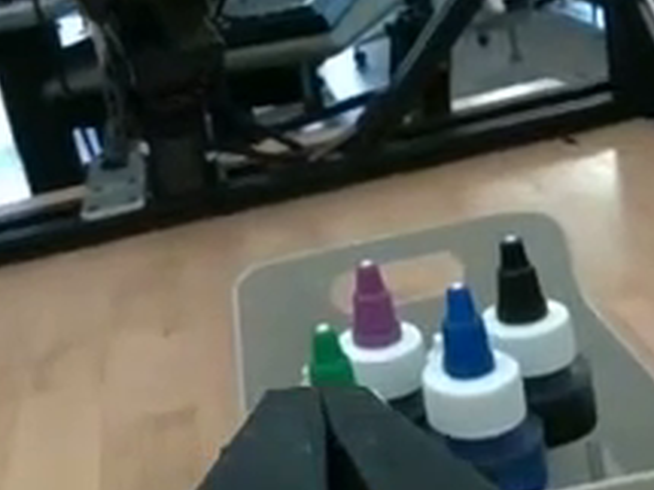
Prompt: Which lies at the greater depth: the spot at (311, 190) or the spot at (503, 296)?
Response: The spot at (311, 190)

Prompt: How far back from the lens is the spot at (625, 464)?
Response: 0.374 m

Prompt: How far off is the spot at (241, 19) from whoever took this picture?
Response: 1.015 m

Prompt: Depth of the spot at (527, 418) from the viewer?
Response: 0.289 m

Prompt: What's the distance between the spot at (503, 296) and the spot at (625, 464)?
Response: 0.109 m

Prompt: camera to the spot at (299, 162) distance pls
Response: 0.777 m

